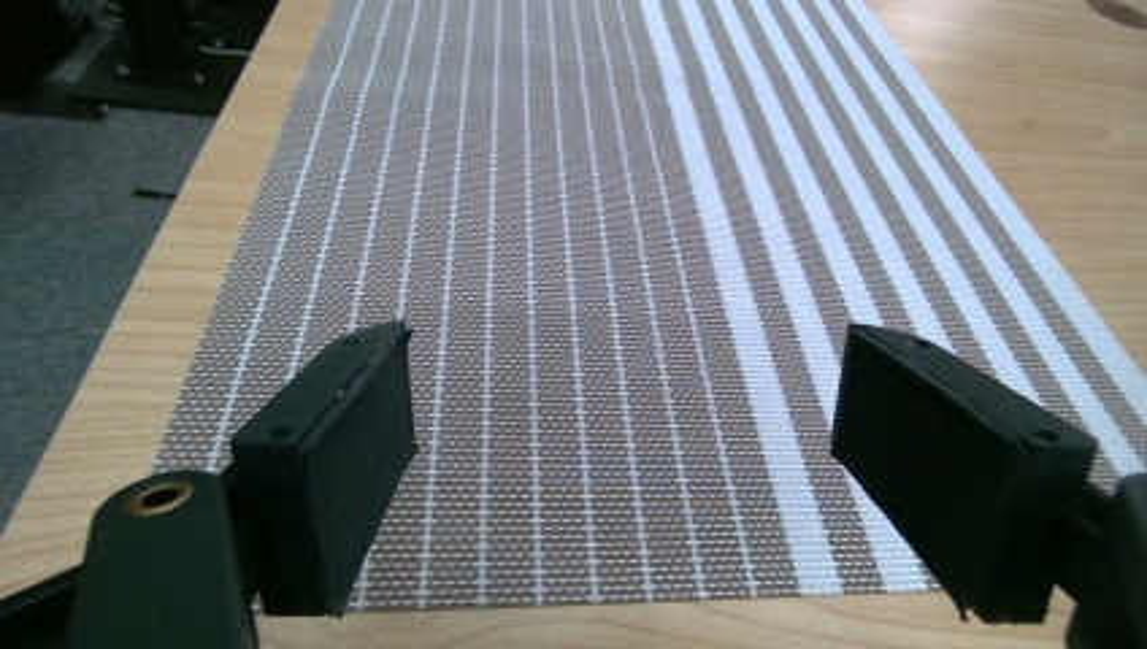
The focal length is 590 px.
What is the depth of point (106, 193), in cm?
101.0
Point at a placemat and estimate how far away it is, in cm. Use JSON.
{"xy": [596, 271], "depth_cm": 19.1}
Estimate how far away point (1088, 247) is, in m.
0.24
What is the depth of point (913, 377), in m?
0.08
